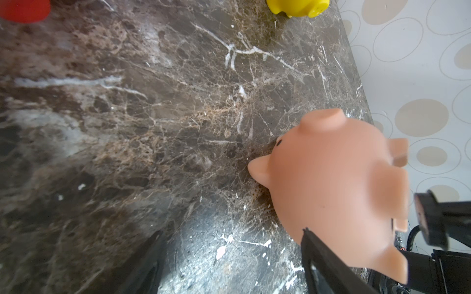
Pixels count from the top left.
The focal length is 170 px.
How far forward until the jaws are level with the peach-pink piggy bank? (in inches) Leave out the unit.
1.0
With a tolerance of 1 in, is the gripper pointed at the peach-pink piggy bank? Write 1 for yes and 0 for no.
0
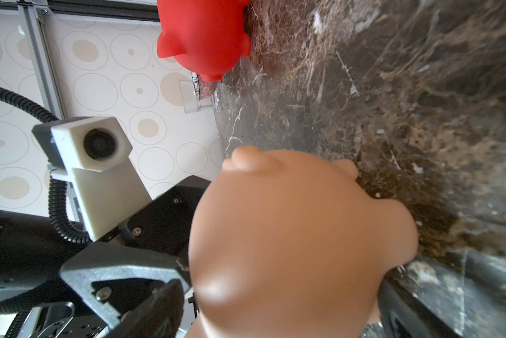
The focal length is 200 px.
How far forward until the jaws are level with the red piggy bank? (in inches) Leave out the unit.
8.2
